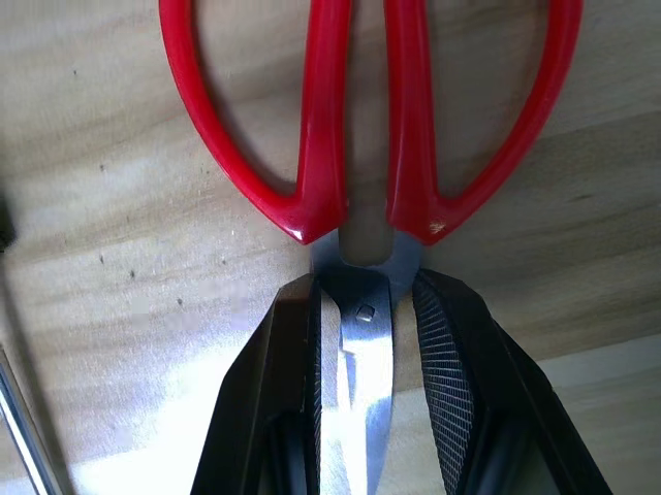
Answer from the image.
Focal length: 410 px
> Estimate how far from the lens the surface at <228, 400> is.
6.3 cm
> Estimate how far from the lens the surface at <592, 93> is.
9.6 cm
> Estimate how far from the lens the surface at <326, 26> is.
8.8 cm
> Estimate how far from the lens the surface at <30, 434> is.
11.5 cm
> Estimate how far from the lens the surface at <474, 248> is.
10.4 cm
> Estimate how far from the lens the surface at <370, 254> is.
10.2 cm
